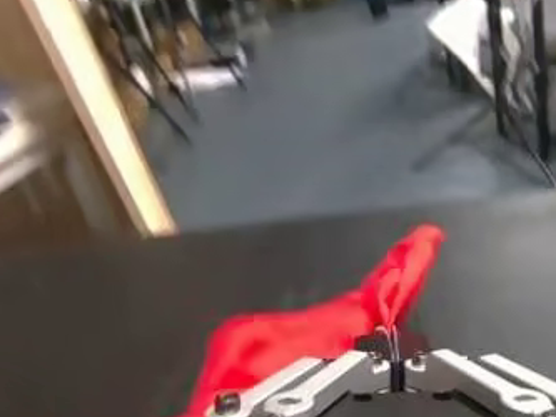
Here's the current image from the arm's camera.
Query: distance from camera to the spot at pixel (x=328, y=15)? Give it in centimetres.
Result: ~607.0 cm
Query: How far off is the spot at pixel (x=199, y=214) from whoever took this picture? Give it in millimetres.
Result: ~2568 mm
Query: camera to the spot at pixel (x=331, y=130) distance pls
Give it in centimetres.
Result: ~301.1 cm
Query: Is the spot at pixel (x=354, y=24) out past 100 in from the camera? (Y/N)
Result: Y
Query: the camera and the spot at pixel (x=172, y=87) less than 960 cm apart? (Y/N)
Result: Y
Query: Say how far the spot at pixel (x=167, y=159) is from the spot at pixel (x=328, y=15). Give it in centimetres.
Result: ~353.2 cm
